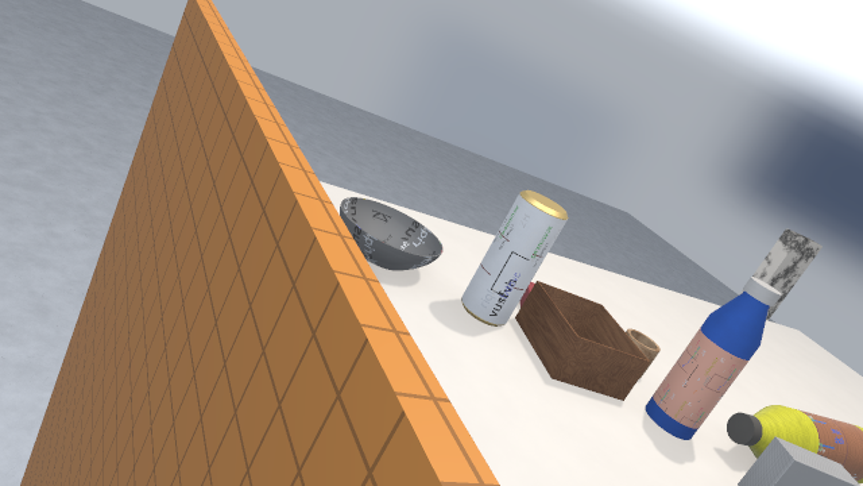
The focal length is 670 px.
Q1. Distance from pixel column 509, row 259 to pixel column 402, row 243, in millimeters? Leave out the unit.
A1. 141

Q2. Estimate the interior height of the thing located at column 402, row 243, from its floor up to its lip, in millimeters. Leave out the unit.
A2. 31

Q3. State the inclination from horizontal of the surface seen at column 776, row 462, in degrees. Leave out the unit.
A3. 90

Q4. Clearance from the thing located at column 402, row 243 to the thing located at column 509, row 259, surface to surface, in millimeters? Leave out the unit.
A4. 39

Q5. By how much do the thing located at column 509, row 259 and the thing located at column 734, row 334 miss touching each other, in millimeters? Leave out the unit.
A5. 161

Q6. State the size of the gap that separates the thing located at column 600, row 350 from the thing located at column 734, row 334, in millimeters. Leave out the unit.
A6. 25

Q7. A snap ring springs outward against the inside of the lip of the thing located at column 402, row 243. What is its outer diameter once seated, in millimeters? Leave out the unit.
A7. 114

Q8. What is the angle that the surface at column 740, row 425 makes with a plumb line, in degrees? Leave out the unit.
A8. 0

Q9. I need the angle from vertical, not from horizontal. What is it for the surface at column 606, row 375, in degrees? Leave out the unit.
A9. 0

